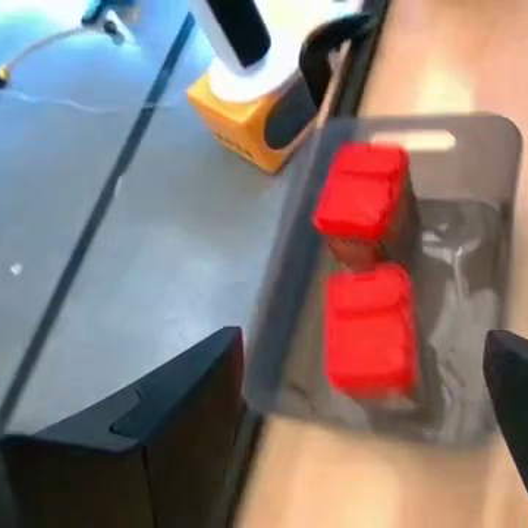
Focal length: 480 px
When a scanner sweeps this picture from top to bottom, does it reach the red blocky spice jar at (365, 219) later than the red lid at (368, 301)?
No.
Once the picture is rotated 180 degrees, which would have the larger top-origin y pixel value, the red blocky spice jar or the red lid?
The red blocky spice jar.
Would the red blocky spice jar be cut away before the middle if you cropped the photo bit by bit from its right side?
Yes.
